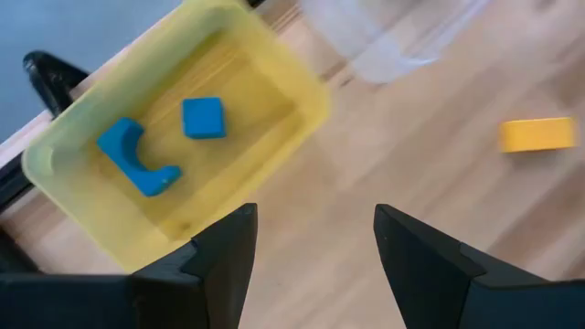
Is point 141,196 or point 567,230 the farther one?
point 567,230

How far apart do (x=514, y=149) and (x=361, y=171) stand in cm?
14.4

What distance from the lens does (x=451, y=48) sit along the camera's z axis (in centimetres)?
28.5

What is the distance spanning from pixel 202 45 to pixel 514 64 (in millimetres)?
299

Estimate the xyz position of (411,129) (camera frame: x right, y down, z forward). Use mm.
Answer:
(111, -36, 280)

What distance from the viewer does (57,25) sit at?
0.918 ft

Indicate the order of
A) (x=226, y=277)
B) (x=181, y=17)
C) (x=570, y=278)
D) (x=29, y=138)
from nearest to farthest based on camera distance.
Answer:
(x=226, y=277)
(x=181, y=17)
(x=29, y=138)
(x=570, y=278)

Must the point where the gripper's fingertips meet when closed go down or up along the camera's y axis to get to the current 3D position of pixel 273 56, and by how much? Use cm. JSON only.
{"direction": "up", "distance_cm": 10.7}

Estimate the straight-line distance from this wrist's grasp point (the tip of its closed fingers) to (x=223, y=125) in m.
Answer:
0.163

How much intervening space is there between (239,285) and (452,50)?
11.90 inches

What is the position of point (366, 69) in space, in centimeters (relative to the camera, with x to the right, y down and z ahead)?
(6.8, -9.2, 27.8)

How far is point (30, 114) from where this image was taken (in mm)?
271

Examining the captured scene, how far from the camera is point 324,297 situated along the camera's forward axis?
27.0 cm

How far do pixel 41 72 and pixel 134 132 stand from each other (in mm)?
76

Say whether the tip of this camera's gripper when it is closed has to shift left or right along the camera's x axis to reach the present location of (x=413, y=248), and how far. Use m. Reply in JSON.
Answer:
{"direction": "right", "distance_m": 0.023}

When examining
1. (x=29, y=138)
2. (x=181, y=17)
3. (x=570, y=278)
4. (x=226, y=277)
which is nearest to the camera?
(x=226, y=277)

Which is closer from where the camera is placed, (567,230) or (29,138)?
(29,138)

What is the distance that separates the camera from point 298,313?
0.268 meters

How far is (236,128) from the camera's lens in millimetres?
268

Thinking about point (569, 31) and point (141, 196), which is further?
point (569, 31)

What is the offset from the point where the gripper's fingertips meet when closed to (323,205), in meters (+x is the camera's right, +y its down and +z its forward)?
(0.016, 0.016, 0.162)

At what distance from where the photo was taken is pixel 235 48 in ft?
0.878

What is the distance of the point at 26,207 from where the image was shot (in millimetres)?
253

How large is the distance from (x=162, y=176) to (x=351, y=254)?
0.177m

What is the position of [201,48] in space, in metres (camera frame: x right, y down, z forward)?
(-0.082, -0.104, 0.260)

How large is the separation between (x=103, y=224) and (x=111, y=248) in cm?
2.4

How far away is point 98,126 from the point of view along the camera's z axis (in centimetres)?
23.1
